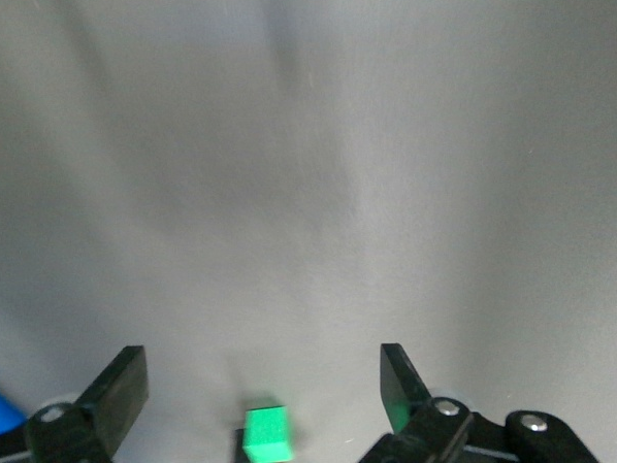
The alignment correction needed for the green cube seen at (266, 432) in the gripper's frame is 0.01 metres left and 0.15 metres down.
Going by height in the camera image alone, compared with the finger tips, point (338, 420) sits lower.
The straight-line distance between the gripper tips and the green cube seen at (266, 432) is 0.25 metres.
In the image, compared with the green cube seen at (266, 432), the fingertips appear higher.
